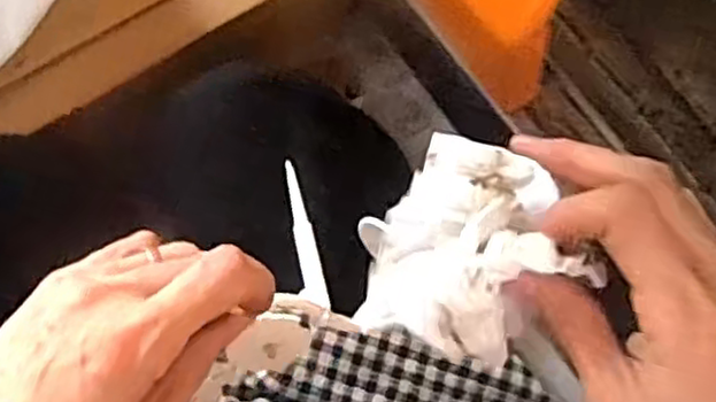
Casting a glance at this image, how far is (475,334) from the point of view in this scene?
281mm

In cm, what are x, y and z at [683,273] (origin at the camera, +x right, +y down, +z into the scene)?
(10.0, 2.2, 25.6)

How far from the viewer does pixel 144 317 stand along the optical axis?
0.258 meters

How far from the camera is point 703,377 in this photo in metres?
0.257

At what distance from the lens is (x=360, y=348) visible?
18.34 inches

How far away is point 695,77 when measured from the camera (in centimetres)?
50.7

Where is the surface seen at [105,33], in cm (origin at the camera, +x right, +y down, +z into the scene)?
(-19.5, -12.9, 60.9)

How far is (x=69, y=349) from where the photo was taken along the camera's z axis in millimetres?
257

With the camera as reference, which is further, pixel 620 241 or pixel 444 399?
pixel 444 399

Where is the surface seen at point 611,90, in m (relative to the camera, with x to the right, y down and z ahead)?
(0.158, -0.070, 0.508)

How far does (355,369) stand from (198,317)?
0.699ft

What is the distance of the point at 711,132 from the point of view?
0.489 metres

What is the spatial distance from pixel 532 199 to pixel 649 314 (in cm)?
5.9

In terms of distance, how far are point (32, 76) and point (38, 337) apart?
1.249ft

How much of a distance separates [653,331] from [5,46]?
49.4 centimetres

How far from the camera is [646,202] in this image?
26.1 cm

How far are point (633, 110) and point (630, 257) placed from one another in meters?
0.267

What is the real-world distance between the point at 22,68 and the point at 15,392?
38.8 centimetres

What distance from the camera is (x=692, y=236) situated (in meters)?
0.267
